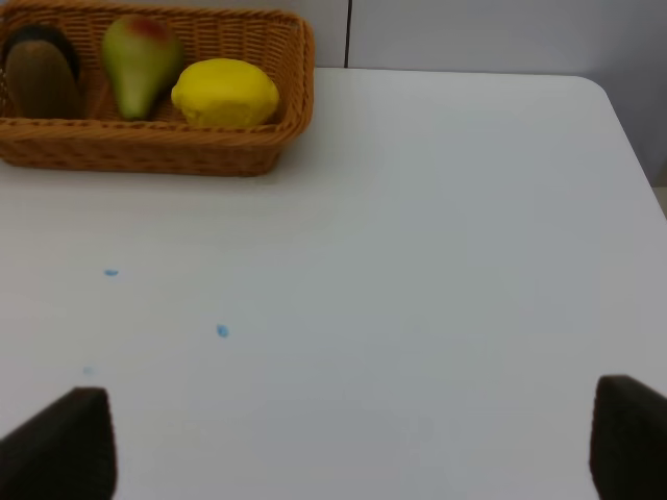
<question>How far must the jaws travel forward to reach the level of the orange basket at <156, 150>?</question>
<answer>The orange basket at <156, 150> is 406 millimeters ahead.</answer>
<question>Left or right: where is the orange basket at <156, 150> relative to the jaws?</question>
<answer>Looks like left.</answer>
